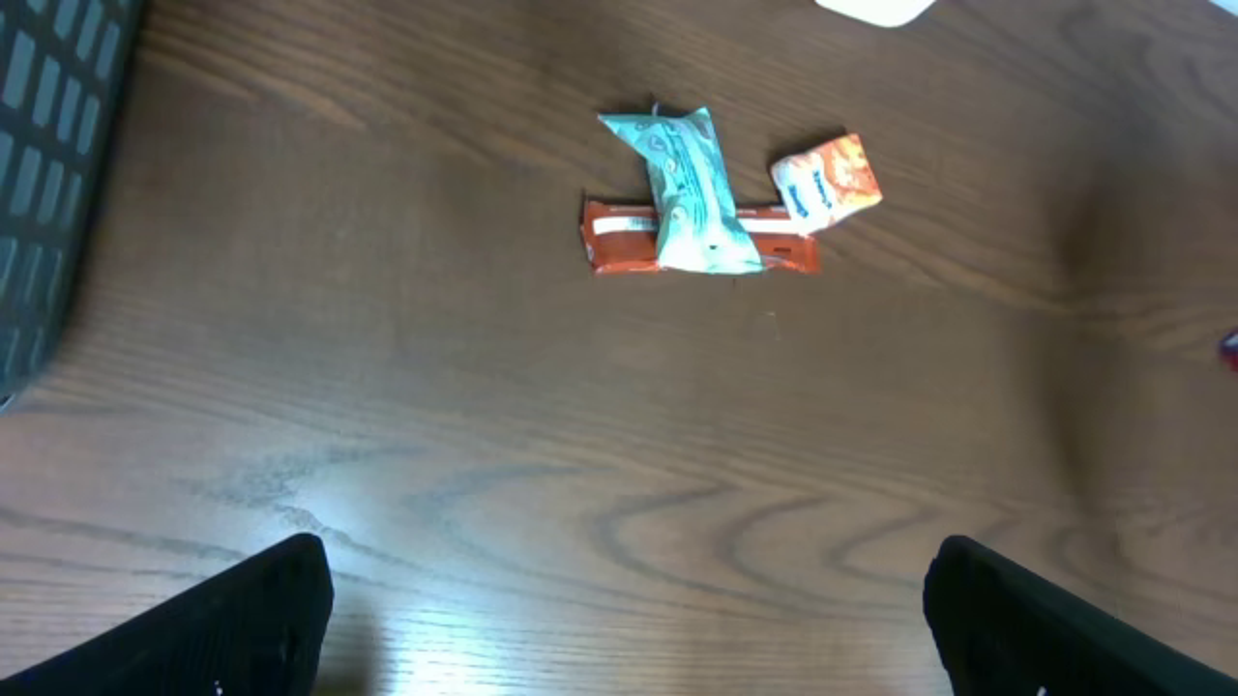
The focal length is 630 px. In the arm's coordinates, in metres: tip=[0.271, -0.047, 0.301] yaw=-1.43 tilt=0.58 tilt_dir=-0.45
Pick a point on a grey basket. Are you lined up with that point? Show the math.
Grey basket: at (66, 37)
Where the gripper would land: (449, 409)
Gap right in the picture: about -0.162 m
Gap up in the picture: about 0.163 m
Picture right, in the arm's axes = (cos(yaw), sin(yaw)) = (cos(-1.43), sin(-1.43)) = (0.140, -0.990)
Picture up, in the arm's axes = (-sin(yaw), cos(yaw)) = (0.990, 0.140)
Move = gap right * picture right + gap up * picture up = -0.162 * (0.140, -0.990) + 0.163 * (0.990, 0.140) = (0.139, 0.183) m
Goal = tip + move = (0.271, -0.047) + (0.139, 0.183) = (0.410, 0.136) m
Length of the move = sqrt(0.139^2 + 0.183^2) = 0.230 m
Lined up (within 0.02 m)? 0.230 >= 0.02, so no
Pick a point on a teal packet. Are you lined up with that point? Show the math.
Teal packet: at (707, 244)
Where the gripper would land: (449, 409)
Gap right in the picture: about 0.143 m
Gap up in the picture: about 0.102 m
Picture right, in the arm's axes = (cos(yaw), sin(yaw)) = (cos(-1.43), sin(-1.43)) = (0.140, -0.990)
Picture up, in the arm's axes = (-sin(yaw), cos(yaw)) = (0.990, 0.140)
Move = gap right * picture right + gap up * picture up = 0.143 * (0.140, -0.990) + 0.102 * (0.990, 0.140) = (0.121, -0.127) m
Goal = tip + move = (0.271, -0.047) + (0.121, -0.127) = (0.392, -0.174) m
Length of the move = sqrt(0.121^2 + (-0.127)^2) = 0.175 m
Lined up (within 0.02 m)? 0.175 >= 0.02, so no
